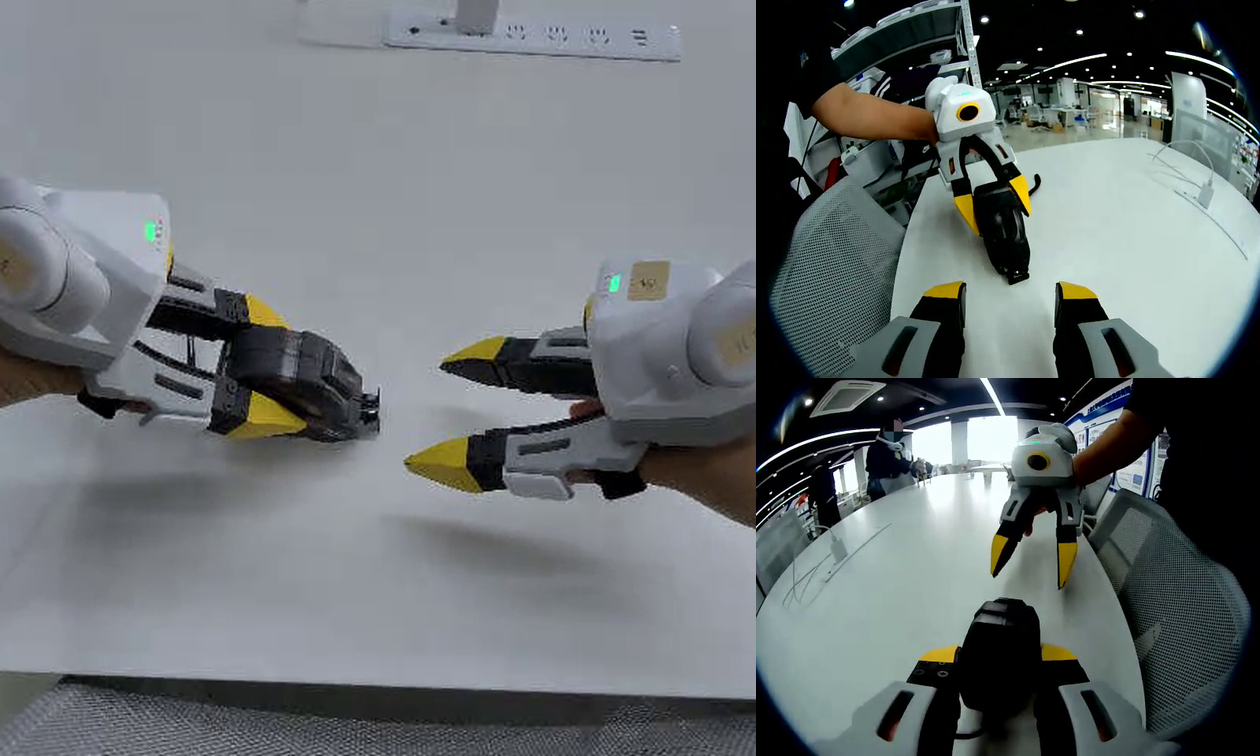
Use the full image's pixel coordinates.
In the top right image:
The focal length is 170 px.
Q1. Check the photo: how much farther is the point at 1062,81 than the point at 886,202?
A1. 2.70 meters.

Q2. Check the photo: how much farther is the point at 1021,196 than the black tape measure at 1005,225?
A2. 0.04 meters.

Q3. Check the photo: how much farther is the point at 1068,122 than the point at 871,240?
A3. 3.63 meters.

